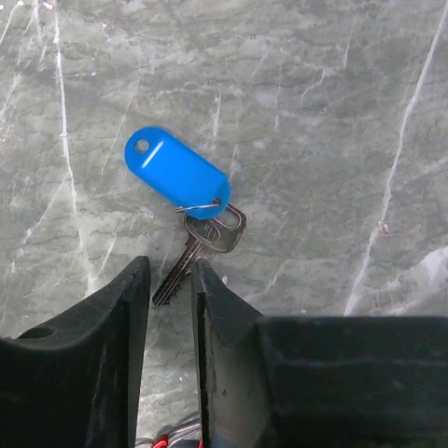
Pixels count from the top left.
**Question:** Estimate the glossy blue plastic tag's real width, not how big it looks in the image.
**Answer:** Around 22 millimeters.

**Question:** please estimate depth for the shiny metal key @ (224, 243)
**Answer:** Around 152 millimeters.

**Question:** Compute the real length of the glossy blue plastic tag.
**Answer:** Around 48 millimeters.

